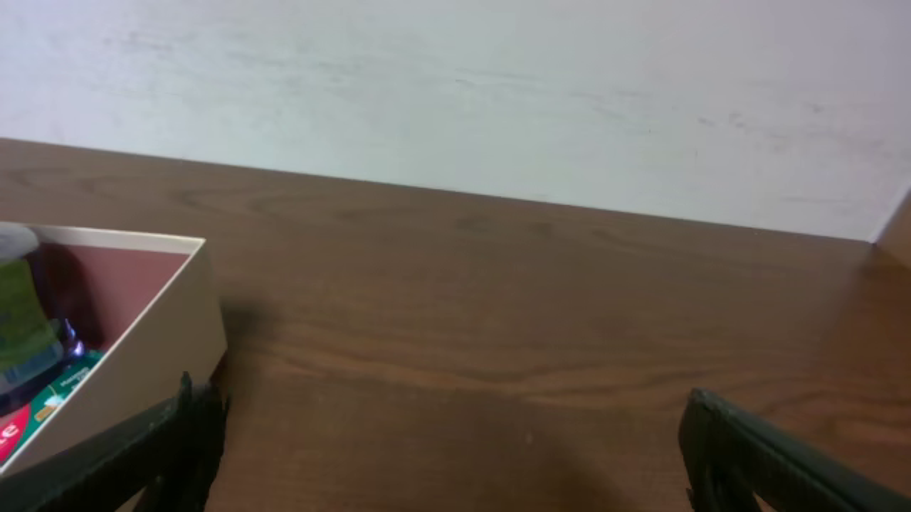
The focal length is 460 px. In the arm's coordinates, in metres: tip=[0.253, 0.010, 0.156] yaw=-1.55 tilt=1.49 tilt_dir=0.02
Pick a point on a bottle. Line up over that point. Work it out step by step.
Bottle: pixel (39, 342)
Going straight down, the gripper lands: below the image
Offset right in the image ≈ -0.240 m
Offset up in the image ≈ 0.144 m
Image right, in the arm's axes = (cos(yaw), sin(yaw)) = (cos(-1.55), sin(-1.55)) = (0.021, -1.000)
Image up, in the arm's axes = (-sin(yaw), cos(yaw)) = (1.000, 0.021)
Move = offset right × image right + offset up × image up = -0.240 × (0.021, -1.000) + 0.144 × (1.000, 0.021) = (0.139, 0.243) m
New position = tip + move = (0.253, 0.010) + (0.139, 0.243) = (0.392, 0.253) m
Length of the move = √(0.139² + 0.243²) = 0.280 m
Lined up already (within 0.02 m)? 0.280 ≥ 0.02, so no
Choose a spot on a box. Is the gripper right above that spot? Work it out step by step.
Box: pixel (131, 278)
Going straight down, the gripper lands: below the image
Offset right in the image ≈ -0.206 m
Offset up in the image ≈ 0.186 m
Image right, in the arm's axes = (cos(yaw), sin(yaw)) = (cos(-1.55), sin(-1.55)) = (0.021, -1.000)
Image up, in the arm's axes = (-sin(yaw), cos(yaw)) = (1.000, 0.021)
Move = offset right × image right + offset up × image up = -0.206 × (0.021, -1.000) + 0.186 × (1.000, 0.021) = (0.182, 0.210) m
New position = tip + move = (0.253, 0.010) + (0.182, 0.210) = (0.435, 0.220) m
Length of the move = √(0.182² + 0.210²) = 0.278 m
Lined up (within 0.02 m)? 0.278 ≥ 0.02, so no
